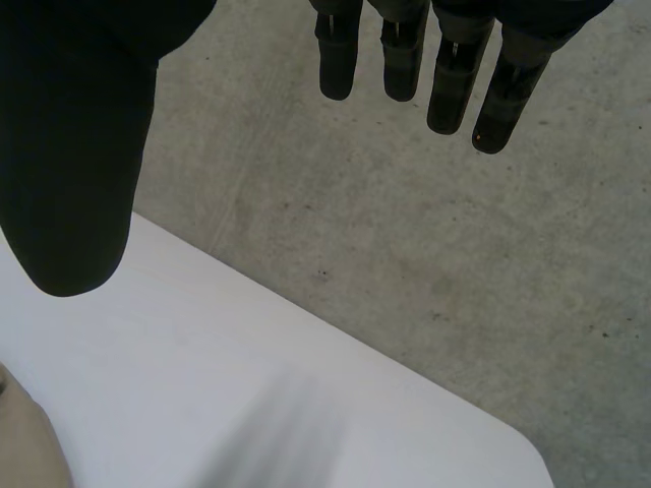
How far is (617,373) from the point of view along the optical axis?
24.27 inches

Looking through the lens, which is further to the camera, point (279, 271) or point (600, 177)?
point (279, 271)

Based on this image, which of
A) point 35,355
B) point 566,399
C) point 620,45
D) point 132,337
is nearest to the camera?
point 35,355

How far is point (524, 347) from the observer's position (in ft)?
2.111

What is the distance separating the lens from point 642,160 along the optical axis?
1.837 ft

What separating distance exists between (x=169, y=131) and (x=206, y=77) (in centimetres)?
12.0

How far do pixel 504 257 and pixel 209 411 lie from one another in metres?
0.481

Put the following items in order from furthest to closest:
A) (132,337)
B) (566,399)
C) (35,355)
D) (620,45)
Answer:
(566,399), (620,45), (132,337), (35,355)

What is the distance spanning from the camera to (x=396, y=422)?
52.3 centimetres

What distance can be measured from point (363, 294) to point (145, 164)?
18.52 inches

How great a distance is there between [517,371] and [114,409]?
0.590m

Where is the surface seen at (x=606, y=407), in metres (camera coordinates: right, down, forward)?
(0.452, 0.264, 0.629)

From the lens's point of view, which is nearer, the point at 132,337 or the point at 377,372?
the point at 132,337

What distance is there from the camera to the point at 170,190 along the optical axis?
2.458 ft

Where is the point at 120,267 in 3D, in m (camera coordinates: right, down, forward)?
(-0.289, 0.039, 0.573)

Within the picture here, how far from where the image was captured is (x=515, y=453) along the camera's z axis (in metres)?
0.592

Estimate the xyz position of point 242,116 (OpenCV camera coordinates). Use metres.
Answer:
(-0.137, -0.214, 0.690)

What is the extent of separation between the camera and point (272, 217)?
70.9cm

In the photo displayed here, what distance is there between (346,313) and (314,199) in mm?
207

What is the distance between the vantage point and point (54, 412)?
1.079 feet

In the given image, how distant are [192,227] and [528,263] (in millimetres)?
581

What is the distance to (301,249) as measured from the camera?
706 mm

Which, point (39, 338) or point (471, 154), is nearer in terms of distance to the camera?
point (39, 338)
